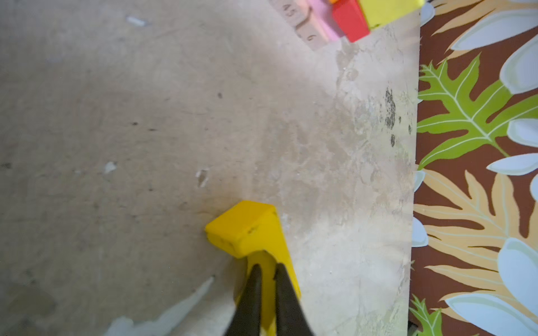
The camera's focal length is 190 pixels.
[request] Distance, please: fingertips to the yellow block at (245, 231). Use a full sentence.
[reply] The gap between the jaw tips and the yellow block at (245, 231) is about 2.5 centimetres.
